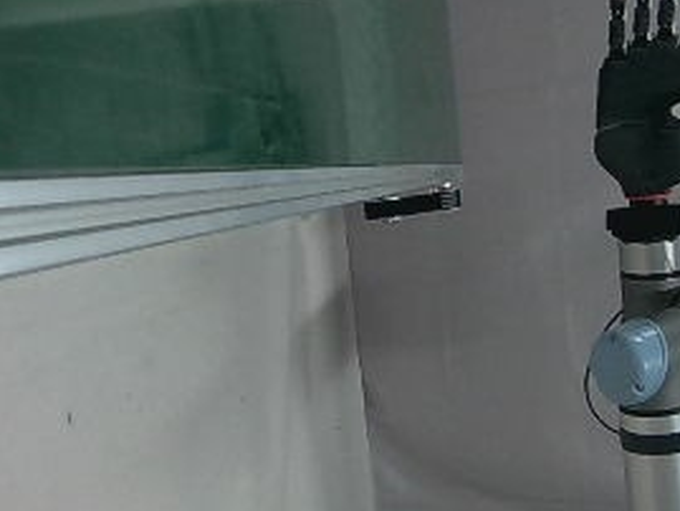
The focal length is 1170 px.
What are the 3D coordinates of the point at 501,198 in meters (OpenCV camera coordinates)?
(0.227, -0.080, 1.622)

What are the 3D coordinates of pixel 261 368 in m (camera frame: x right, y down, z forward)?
(-0.077, 0.112, 1.178)

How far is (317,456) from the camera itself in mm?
1384

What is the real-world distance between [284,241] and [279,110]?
85.1cm

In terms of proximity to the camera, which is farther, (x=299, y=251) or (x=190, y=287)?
(x=299, y=251)

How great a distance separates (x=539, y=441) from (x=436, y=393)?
0.162m

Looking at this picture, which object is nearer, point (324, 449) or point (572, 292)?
point (324, 449)

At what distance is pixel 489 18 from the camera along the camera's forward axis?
159.6 cm

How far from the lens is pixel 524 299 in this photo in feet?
5.352

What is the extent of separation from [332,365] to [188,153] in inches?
46.33

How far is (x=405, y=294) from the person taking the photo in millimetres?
1666

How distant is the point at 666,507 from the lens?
1.138 metres

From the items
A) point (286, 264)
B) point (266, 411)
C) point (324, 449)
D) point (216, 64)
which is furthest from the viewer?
point (324, 449)

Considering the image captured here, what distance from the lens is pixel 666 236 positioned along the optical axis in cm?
120.9

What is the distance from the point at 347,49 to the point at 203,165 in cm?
31.8

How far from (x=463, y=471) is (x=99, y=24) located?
146.2 cm

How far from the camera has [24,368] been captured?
2.224 ft

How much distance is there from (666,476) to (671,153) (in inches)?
13.10

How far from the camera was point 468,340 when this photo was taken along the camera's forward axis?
1.654 meters

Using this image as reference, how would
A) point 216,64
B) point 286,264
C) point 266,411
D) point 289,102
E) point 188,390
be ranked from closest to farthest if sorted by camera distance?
1. point 216,64
2. point 289,102
3. point 188,390
4. point 266,411
5. point 286,264

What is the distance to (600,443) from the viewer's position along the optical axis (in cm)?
163.3

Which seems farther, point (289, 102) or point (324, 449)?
point (324, 449)

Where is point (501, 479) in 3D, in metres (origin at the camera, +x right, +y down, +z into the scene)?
(0.232, 0.321, 1.665)
